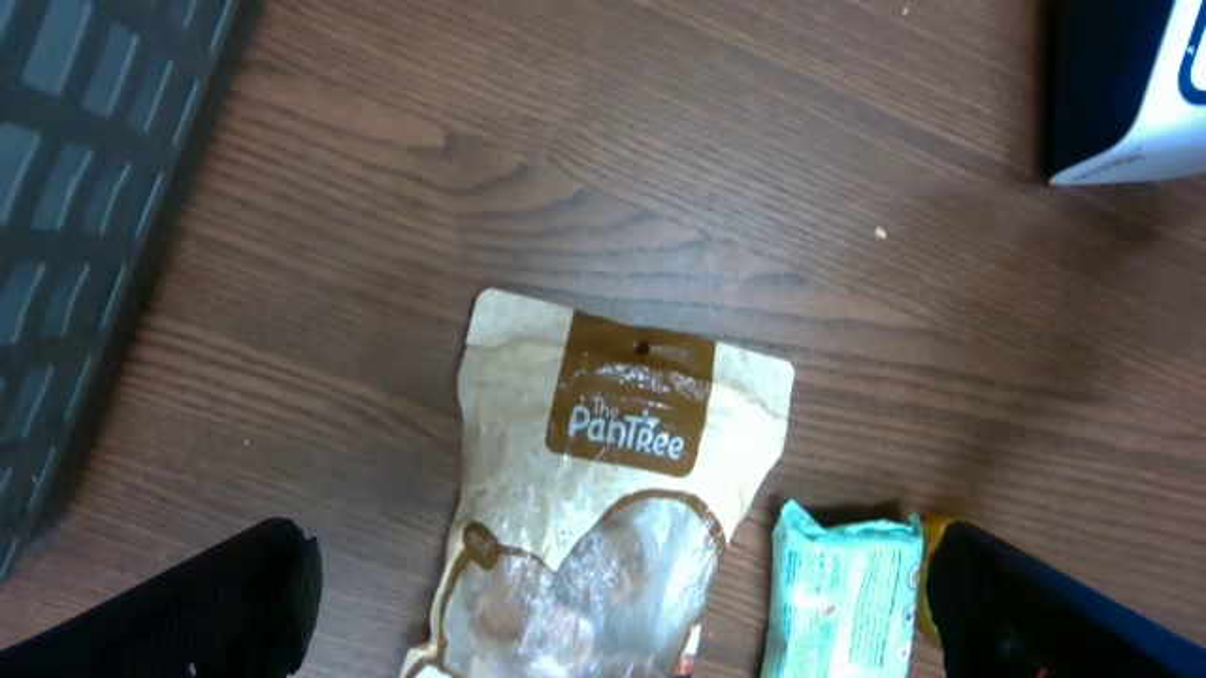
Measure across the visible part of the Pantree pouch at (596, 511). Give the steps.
Actual size ~ 12.6 cm
Endpoints: (462, 486), (727, 537)
Size in pixels = sqrt((727 - 462)**2 + (537 - 486)**2) = 270 px
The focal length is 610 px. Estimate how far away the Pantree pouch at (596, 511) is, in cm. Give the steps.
Distance from the camera = focal length * actual size / size in pixels = 610 * 12.6 / 270 = 28.5 cm
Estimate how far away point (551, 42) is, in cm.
28.4
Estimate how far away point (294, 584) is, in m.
0.091
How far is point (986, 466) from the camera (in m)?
0.328
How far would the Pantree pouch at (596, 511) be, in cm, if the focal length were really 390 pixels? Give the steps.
Distance from the camera = focal length * actual size / size in pixels = 390 * 12.6 / 270 = 18.2 cm
